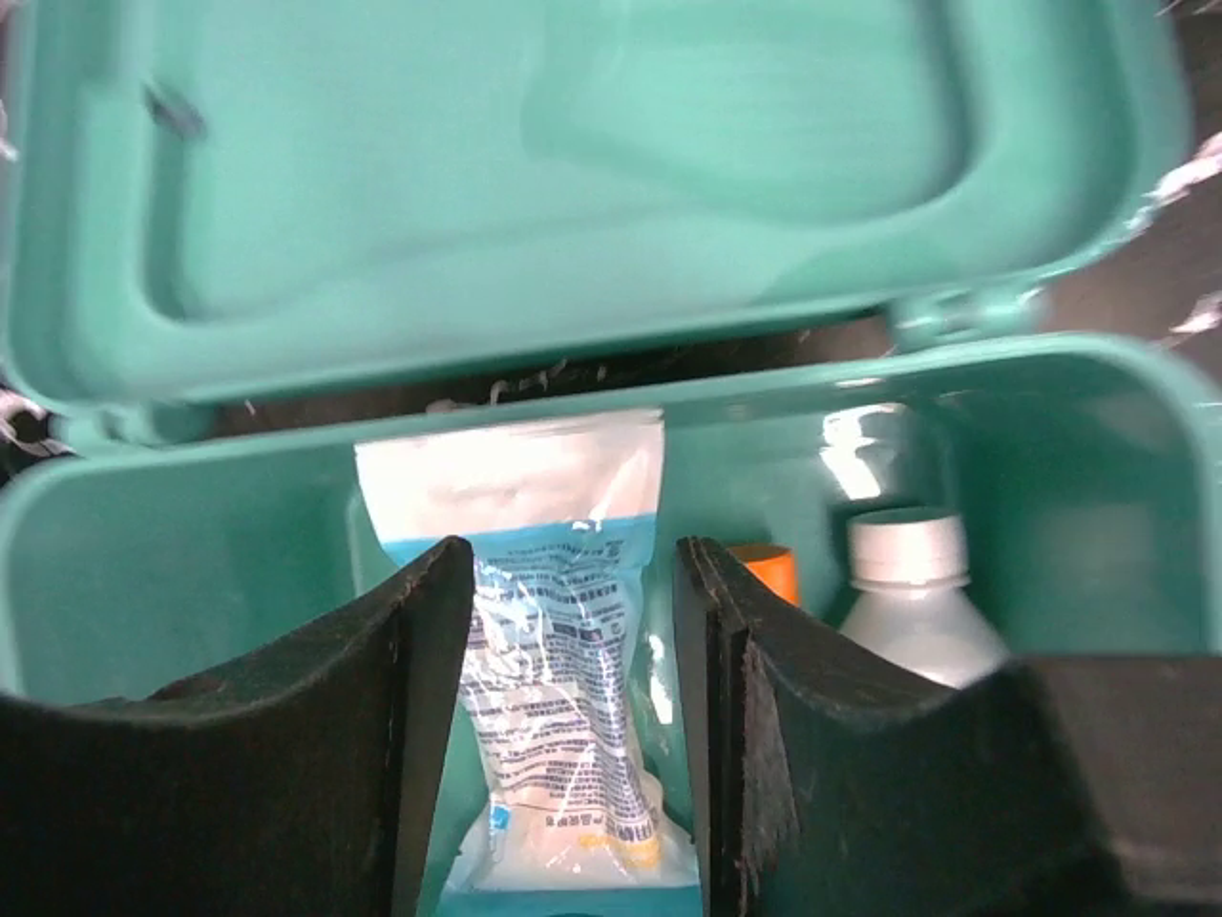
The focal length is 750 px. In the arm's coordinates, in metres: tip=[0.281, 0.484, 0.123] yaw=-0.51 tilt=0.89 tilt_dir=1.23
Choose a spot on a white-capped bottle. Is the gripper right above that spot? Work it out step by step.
White-capped bottle: at (907, 574)
Where the gripper would land: (625, 523)
Gap right in the picture ≈ 0.076 m
Gap up in the picture ≈ -0.013 m
Picture right, in the arm's axes = (cos(yaw), sin(yaw)) = (cos(-0.51), sin(-0.51)) = (0.873, -0.488)
Picture up, in the arm's axes = (-sin(yaw), cos(yaw)) = (0.488, 0.873)
Move = gap right · picture right + gap up · picture up = 0.076 · (0.873, -0.488) + (-0.013) · (0.488, 0.873) = (0.060, -0.048) m
Goal = tip + move = (0.281, 0.484) + (0.060, -0.048) = (0.341, 0.436) m
Length of the move = √(0.060² + (-0.048)²) = 0.077 m
Lined up (within 0.02 m)? 0.077 ≥ 0.02, so no
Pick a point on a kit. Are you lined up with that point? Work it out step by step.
Kit: at (191, 516)
Where the gripper would land: (625, 523)
Gap right in the picture ≈ -0.100 m
Gap up in the picture ≈ 0.004 m
Picture right, in the arm's axes = (cos(yaw), sin(yaw)) = (cos(-0.51), sin(-0.51)) = (0.873, -0.488)
Picture up, in the arm's axes = (-sin(yaw), cos(yaw)) = (0.488, 0.873)
Move = gap right · picture right + gap up · picture up = -0.100 · (0.873, -0.488) + 0.004 · (0.488, 0.873) = (-0.085, 0.052) m
Goal = tip + move = (0.281, 0.484) + (-0.085, 0.052) = (0.196, 0.536) m
Length of the move = √((-0.085)² + 0.052²) = 0.100 m
Lined up (within 0.02 m)? 0.100 ≥ 0.02, so no
